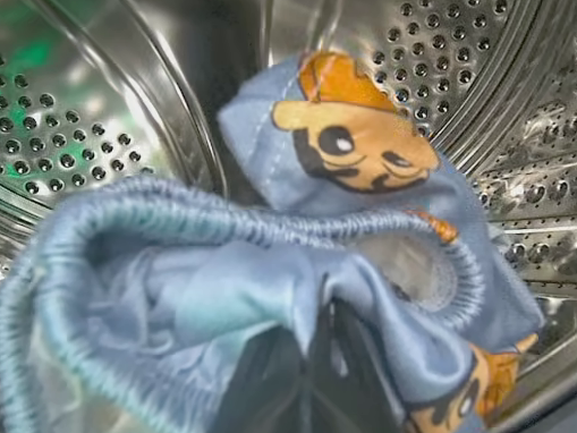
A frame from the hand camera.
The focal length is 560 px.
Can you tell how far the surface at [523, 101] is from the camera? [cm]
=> Estimated at 36.8 centimetres.
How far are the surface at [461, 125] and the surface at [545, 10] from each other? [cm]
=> Best guess: 9.2 centimetres.
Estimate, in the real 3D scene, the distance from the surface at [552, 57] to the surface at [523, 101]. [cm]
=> It comes to 3.4 centimetres.
